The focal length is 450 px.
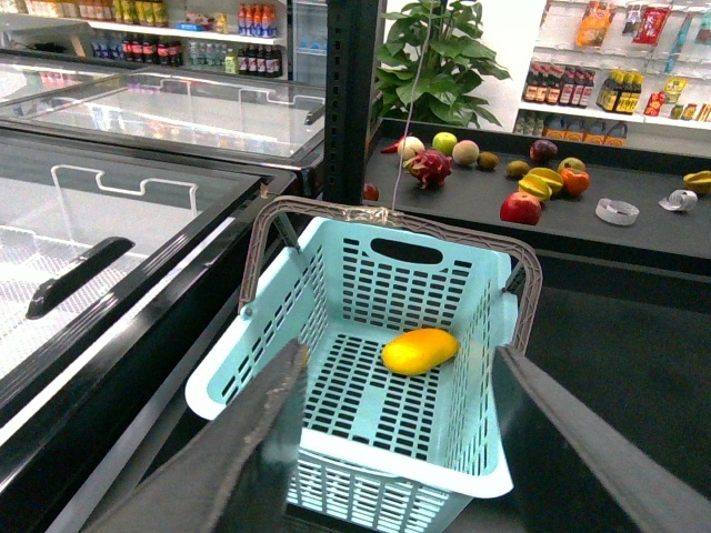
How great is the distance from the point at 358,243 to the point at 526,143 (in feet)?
3.74

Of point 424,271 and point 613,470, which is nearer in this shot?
point 613,470

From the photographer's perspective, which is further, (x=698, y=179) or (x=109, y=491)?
(x=698, y=179)

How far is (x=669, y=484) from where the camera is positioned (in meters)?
0.06

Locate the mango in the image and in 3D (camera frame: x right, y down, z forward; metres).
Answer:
(420, 350), at (0.095, 0.114, 0.647)

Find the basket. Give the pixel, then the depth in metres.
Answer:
[333,290], 0.719 metres

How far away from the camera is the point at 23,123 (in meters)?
1.07

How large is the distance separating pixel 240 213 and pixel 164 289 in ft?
0.75

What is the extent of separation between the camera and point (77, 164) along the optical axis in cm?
95.4

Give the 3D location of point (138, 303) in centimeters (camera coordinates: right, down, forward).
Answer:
(-28.2, 4.1, 57.3)

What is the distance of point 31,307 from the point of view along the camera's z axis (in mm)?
517

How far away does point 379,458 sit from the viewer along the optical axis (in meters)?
0.33

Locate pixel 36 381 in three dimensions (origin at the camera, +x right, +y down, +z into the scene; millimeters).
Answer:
(-315, 107, 433)

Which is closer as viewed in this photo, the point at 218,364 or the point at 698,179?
the point at 218,364

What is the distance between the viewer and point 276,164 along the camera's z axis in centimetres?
93.1

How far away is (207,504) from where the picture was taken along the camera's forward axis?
5.4 centimetres

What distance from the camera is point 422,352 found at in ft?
2.12

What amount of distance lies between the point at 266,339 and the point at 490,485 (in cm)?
28.4

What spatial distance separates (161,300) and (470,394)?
1.281ft
